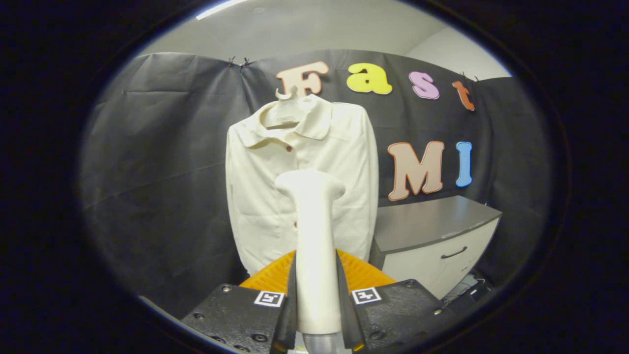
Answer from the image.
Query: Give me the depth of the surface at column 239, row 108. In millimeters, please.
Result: Roughly 626 mm
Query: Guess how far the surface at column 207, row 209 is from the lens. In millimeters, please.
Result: Roughly 480 mm
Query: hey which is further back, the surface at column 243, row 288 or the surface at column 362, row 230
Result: The surface at column 362, row 230
